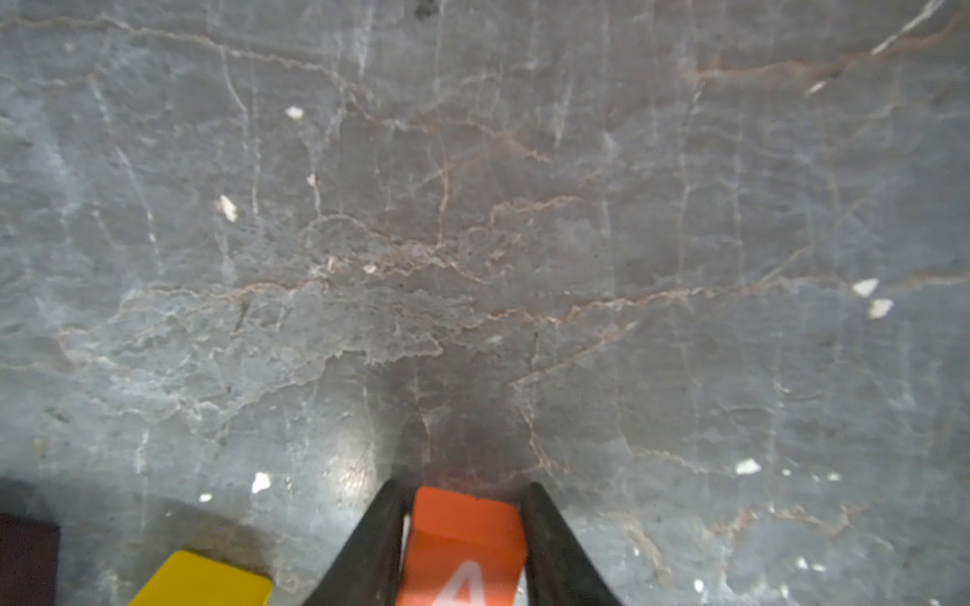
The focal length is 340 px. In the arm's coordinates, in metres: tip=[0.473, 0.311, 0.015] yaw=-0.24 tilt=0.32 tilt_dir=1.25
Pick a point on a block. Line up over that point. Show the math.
Block: at (465, 545)
Going straight down, the gripper lands at: (469, 496)
Error right in the image ≈ -0.002 m
Error up in the image ≈ -0.001 m
Image right, in the arm's axes = (cos(yaw), sin(yaw)) = (cos(-0.24), sin(-0.24)) = (0.971, -0.238)
Image up, in the arm's axes = (-sin(yaw), cos(yaw)) = (0.238, 0.971)
Move = error right · image right + error up · image up = -0.002 · (0.971, -0.238) + (-0.001) · (0.238, 0.971) = (-0.002, 0.000) m
New position = tip + move = (0.473, 0.311) + (-0.002, 0.000) = (0.471, 0.311) m
Distance to move = √((-0.002)² + 0.000²) = 0.002 m
Lined up before the move (within 0.02 m)? 0.002 < 0.02, so yes
